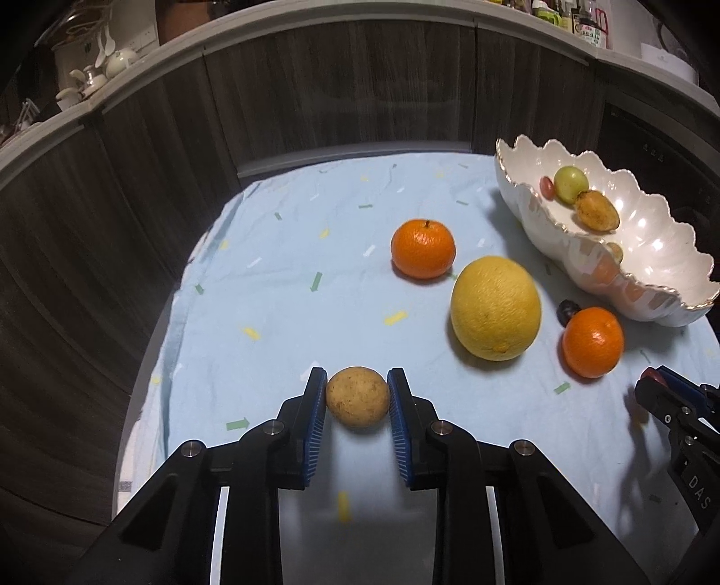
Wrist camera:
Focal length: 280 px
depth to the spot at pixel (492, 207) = 25.8cm
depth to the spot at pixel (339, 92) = 46.5cm
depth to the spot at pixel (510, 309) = 11.9cm
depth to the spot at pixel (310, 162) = 59.1cm
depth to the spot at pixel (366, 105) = 49.2cm
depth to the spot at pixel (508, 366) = 14.6cm
